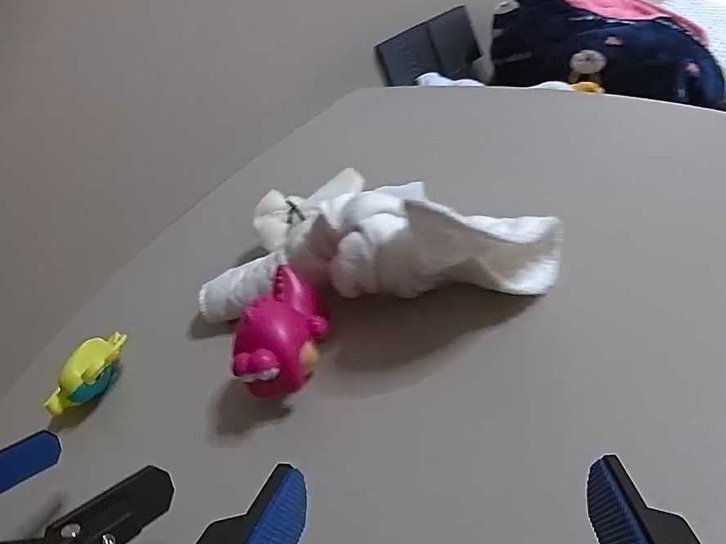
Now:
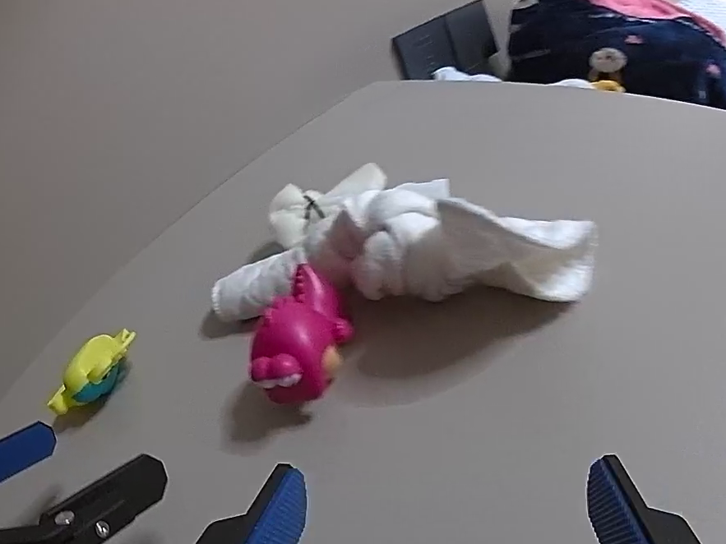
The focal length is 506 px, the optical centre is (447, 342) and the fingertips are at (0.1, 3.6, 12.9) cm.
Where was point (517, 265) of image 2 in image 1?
[482, 260]
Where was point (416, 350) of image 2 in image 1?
[390, 344]
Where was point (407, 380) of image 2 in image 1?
[381, 372]
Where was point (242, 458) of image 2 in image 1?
[228, 450]
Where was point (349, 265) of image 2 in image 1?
[326, 265]
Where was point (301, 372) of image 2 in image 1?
[279, 366]
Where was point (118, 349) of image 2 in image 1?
[111, 351]
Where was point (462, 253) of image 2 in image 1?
[429, 250]
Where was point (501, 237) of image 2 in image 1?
[462, 233]
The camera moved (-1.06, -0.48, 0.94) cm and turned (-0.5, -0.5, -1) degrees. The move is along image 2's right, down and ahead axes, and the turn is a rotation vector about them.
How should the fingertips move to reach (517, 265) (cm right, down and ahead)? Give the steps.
Match in image 1: (482, 260)
Lens distortion: small
Corrected for the turn = (482, 260) rotated by (0.5, 0.5, 1) degrees = (488, 256)
Parallax in x = 488 − 517 = -29 px
Pixels from centre = 488 − 447 = 41 px
Depth = (focal length × move right − pixels from centre × move ahead) ÷ parallax = (506 × (-1.06) − 41 × 0.94) ÷ (-29) = (-536.36 − 38.54) ÷ (-29) = -574.9 ÷ (-29) = 19.8 cm
Right of the camera = (x − centre x) × depth ÷ focal length = (517 − 447) × 19.8 ÷ 506 = 2.7 cm
Down from the camera = (y − centre y) × depth ÷ focal length = (265 − 342) × 19.8 ÷ 506 = -3.0 cm
From the fingertips = (right, down, depth) − fingertips = (2.7, -3.0, 19.8) − (0.1, 3.6, 12.9) = (2.6, -6.6, 6.9) cm
Between the fingers? no
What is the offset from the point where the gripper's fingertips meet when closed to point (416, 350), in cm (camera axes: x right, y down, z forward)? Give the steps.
Match in image 1: (390, 344)
Lens distortion: small
Corrected for the turn = (390, 344) rotated by (0.5, 0.5, 1) degrees = (394, 339)
Parallax in x = 394 − 416 = -22 px
Pixels from centre = 394 − 447 = -53 px
Depth = (focal length × move right − pixels from centre × move ahead) ÷ parallax = (506 × (-1.06) − (-53) × 0.94) ÷ (-22) = (-536.36 − (-49.82)) ÷ (-22) = -486.54 ÷ (-22) = 22.1 cm
Right of the camera = (x − centre x) × depth ÷ focal length = (416 − 447) × 22.1 ÷ 506 = -1.4 cm
Down from the camera = (y − centre y) × depth ÷ focal length = (350 − 342) × 22.1 ÷ 506 = 0.3 cm
From the fingertips = (right, down, depth) − fingertips = (-1.4, 0.3, 22.1) − (0.1, 3.6, 12.9) = (-1.5, -3.3, 9.2) cm
Between the fingers? no
